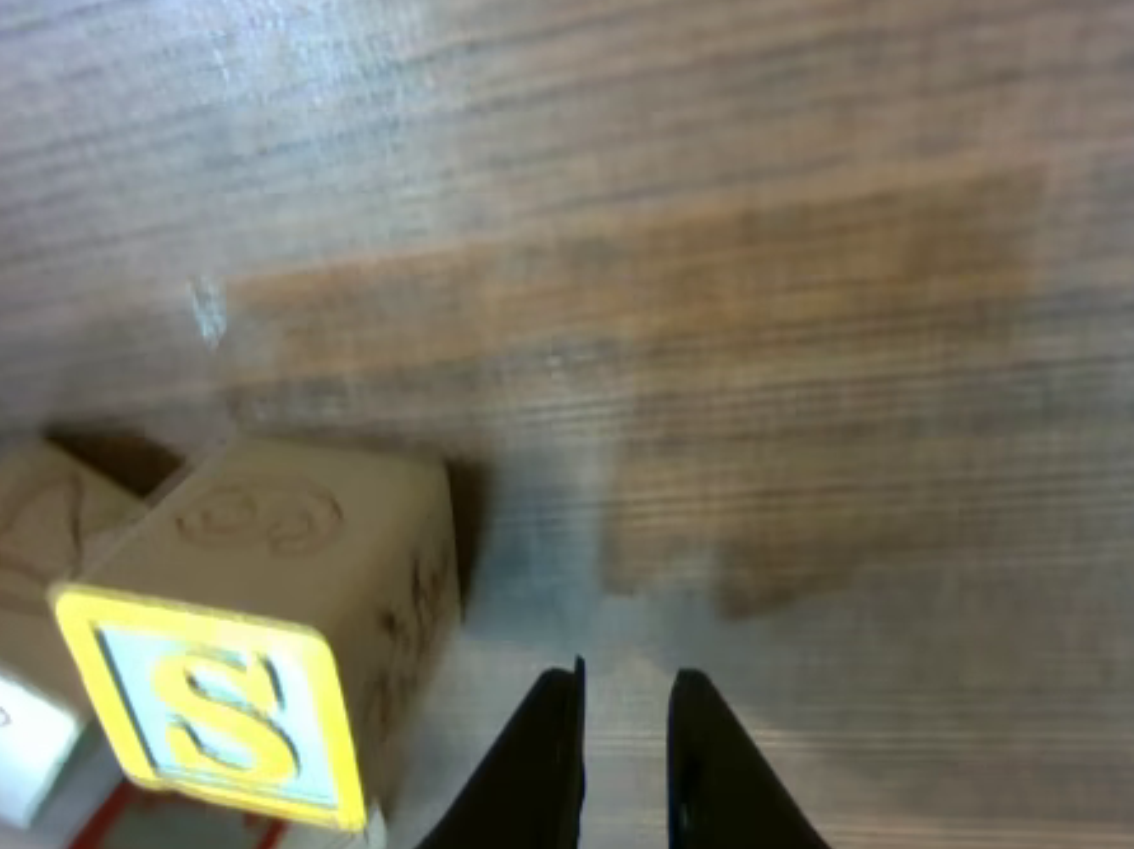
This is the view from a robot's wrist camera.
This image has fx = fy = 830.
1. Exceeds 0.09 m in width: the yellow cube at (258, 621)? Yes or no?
No.
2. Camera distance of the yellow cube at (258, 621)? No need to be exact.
0.07 m.
